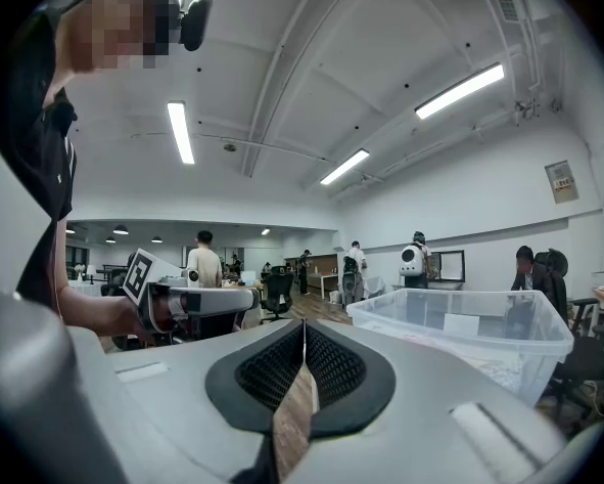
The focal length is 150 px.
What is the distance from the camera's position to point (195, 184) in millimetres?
3030

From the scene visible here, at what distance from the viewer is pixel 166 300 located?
0.466ft

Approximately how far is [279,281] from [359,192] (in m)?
3.297

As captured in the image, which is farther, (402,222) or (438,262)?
(402,222)

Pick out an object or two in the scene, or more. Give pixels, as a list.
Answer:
- basket [469,327]

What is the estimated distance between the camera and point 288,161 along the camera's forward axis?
10.749 feet

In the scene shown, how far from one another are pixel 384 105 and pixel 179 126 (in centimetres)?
281.0

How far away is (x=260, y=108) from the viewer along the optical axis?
1824mm

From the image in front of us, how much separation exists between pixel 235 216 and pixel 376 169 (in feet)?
11.154

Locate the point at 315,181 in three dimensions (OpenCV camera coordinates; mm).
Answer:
(334, -1527, 3735)

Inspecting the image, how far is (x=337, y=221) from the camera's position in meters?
4.747

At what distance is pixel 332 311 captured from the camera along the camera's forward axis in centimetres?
343.9

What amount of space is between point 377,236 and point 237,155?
12.525 feet

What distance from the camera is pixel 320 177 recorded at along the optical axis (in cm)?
356.7

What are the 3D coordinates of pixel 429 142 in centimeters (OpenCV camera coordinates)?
(220.8, -172.1, 192.3)

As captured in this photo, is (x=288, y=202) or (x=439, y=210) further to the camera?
(x=288, y=202)

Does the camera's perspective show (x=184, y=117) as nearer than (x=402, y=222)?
Yes

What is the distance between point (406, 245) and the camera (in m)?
2.998
